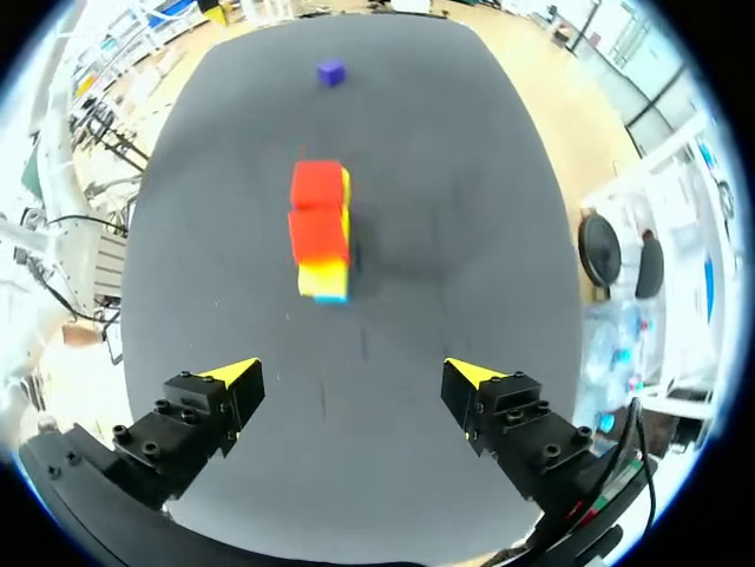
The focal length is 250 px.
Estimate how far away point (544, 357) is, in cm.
23.1
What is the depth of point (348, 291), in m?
0.25
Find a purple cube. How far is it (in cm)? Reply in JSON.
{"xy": [332, 73], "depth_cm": 27.5}
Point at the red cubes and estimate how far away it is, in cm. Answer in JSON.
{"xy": [320, 213], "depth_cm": 14.2}
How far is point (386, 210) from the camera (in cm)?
26.2
